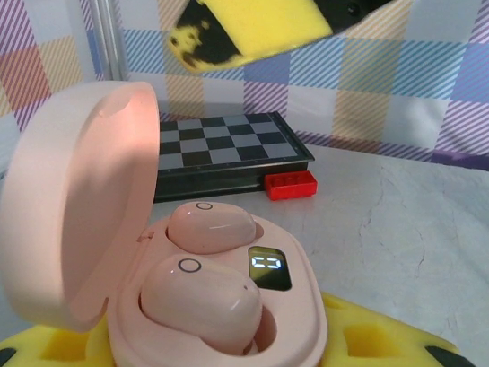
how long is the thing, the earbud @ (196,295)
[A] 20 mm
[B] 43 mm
A
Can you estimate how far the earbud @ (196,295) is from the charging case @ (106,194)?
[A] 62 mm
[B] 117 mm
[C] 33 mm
C
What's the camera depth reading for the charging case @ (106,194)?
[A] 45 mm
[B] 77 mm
B
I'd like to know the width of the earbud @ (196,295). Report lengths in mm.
14 mm
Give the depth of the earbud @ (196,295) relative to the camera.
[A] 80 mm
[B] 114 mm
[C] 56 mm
C
